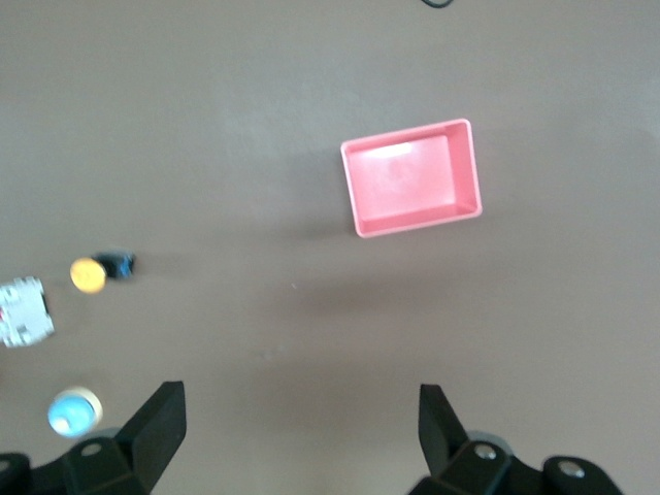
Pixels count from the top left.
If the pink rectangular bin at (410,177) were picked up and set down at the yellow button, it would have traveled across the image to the left.
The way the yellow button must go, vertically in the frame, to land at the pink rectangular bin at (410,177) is up.
